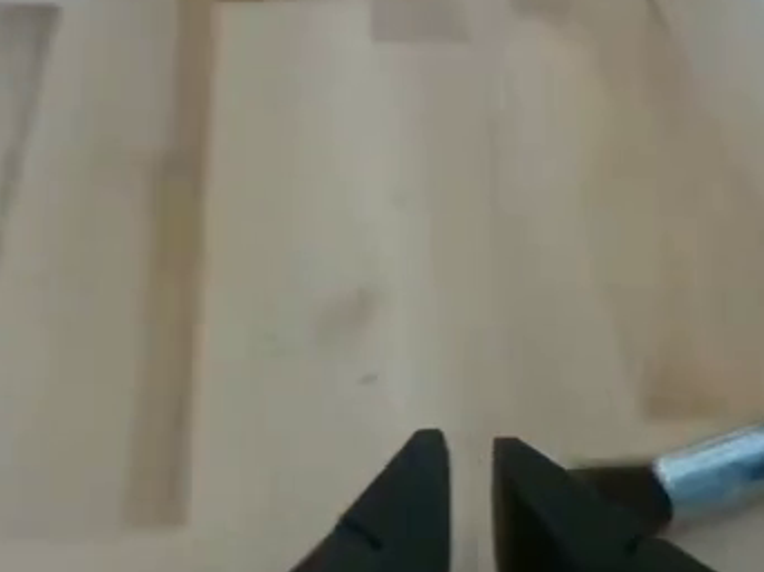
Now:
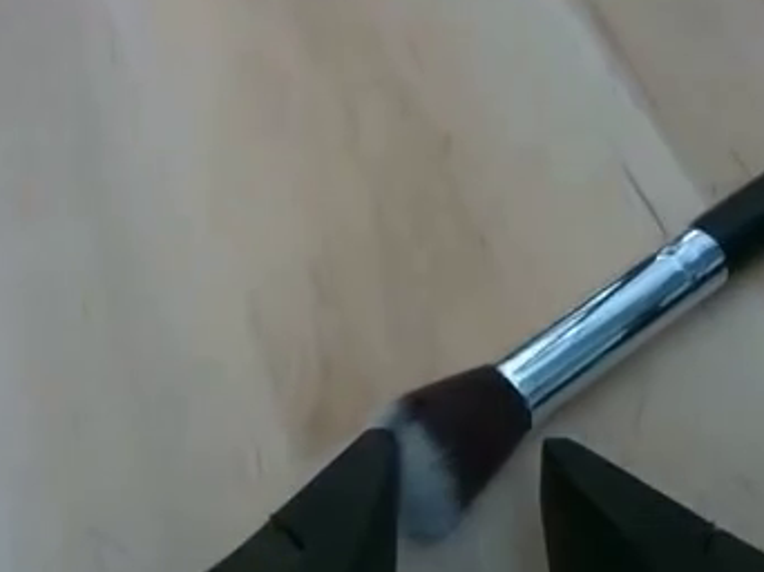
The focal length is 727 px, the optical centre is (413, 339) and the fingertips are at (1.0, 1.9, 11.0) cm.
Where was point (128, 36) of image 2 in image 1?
[525, 93]
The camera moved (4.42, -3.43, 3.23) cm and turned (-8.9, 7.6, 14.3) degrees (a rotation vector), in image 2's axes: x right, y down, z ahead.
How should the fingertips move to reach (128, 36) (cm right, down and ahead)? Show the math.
Match in image 1: (525, 93)
Lens distortion: small
Without the rotation = (525, 93) rotated by (8.9, -7.6, -14.3) degrees = (350, -48)
Parallax in x = 350 - 128 = 222 px
Pixels from centre = 350 - 413 = -63 px
Depth = (focal length × move right - pixels from centre × move ahead) / parallax = (727 × 4.42 - (-63) × 3.23) / 222 = (3213.34 - (-203.49)) / 222 = 3416.83 / 222 = 15.4 cm
Right of the camera = (x - centre x) × depth / focal length = (128 - 413) × 15.4 / 727 = -6.0 cm
Down from the camera = (y - centre y) × depth / focal length = (36 - 339) × 15.4 / 727 = -6.4 cm
From the fingertips = (right, down, depth) - fingertips = (-6.0, -6.4, 15.4) - (1.0, 1.9, 11.0) = (-7.0, -8.3, 4.4) cm
Would closing now pinch that exact spot? no
